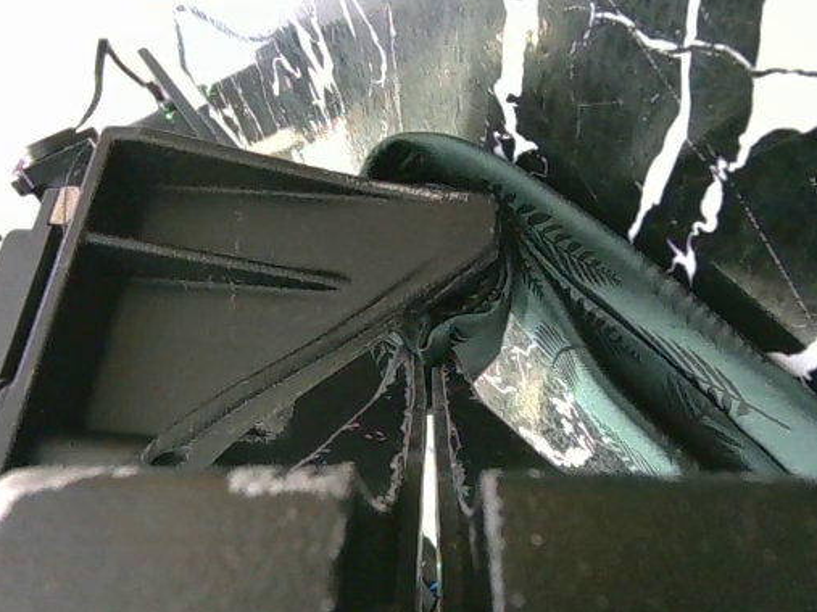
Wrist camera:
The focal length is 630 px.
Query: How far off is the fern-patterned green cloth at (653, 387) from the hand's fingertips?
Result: about 51 mm
